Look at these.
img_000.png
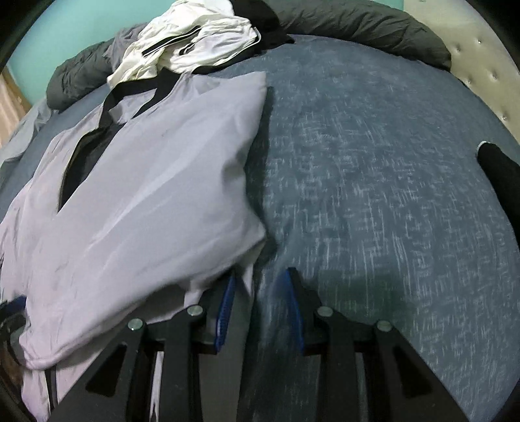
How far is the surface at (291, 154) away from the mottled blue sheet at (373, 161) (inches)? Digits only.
3.1
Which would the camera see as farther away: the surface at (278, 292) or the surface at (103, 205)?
surface at (103, 205)
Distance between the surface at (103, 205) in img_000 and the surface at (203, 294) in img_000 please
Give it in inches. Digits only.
5.5
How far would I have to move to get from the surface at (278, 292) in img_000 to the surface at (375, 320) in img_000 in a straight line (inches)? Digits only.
2.7
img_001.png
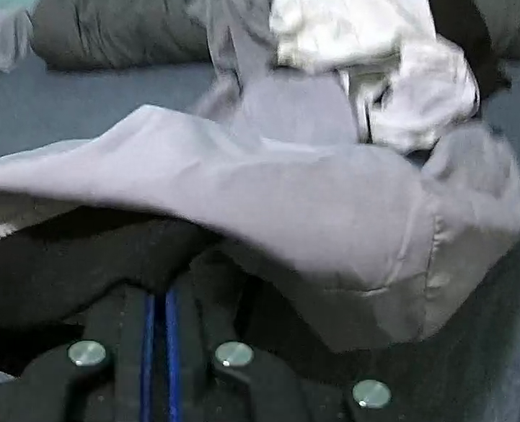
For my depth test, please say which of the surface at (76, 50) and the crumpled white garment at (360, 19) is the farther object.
surface at (76, 50)
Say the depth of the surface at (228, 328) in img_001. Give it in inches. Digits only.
4.0
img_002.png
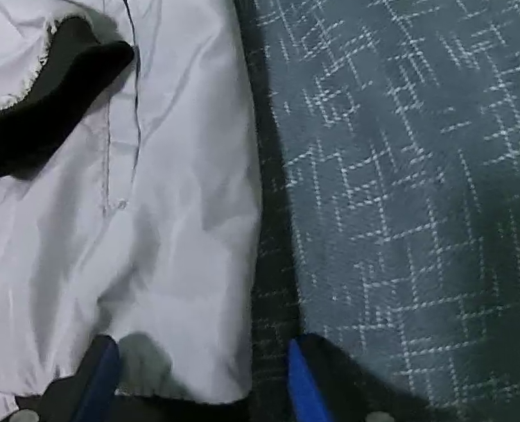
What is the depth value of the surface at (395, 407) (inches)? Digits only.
4.2
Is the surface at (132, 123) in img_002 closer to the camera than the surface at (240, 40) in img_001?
yes
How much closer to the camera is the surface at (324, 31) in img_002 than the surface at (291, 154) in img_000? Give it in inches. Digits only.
1.5
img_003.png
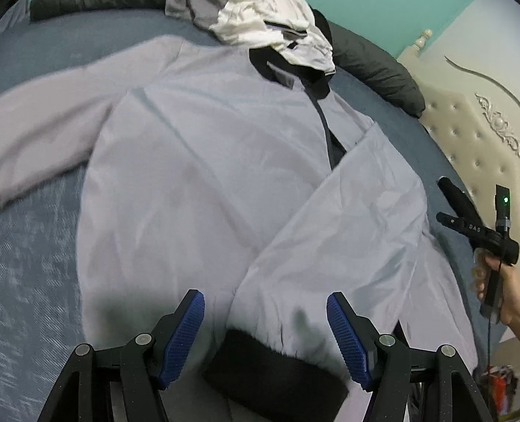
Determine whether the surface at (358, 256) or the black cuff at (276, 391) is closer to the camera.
black cuff at (276, 391)
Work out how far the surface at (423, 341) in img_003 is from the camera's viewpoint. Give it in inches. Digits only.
6.6
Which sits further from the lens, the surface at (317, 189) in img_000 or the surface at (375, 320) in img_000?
surface at (317, 189) in img_000
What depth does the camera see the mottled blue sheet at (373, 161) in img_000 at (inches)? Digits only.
6.3
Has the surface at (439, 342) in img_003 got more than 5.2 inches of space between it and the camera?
yes
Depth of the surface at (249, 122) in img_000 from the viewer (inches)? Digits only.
6.3
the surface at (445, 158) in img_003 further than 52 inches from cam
no
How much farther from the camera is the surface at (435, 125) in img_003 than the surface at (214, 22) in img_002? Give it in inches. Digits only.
28.1
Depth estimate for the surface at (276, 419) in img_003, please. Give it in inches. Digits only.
3.4
